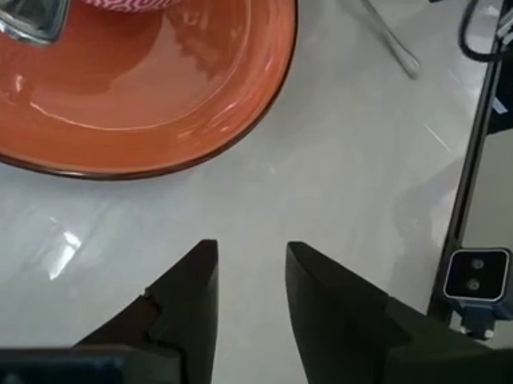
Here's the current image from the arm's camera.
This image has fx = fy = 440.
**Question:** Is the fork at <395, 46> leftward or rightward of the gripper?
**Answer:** right

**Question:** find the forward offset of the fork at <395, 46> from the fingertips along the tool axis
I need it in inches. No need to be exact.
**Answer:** 12 inches

